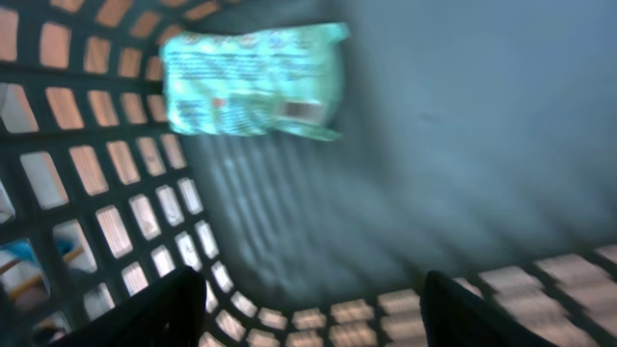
What is the distance between the camera and the spot at (234,140)? 243 millimetres
Quick one: depth of the spot at (20,200)? 130 millimetres
Can you tell how far the spot at (158,161) is from the camera? 211 millimetres
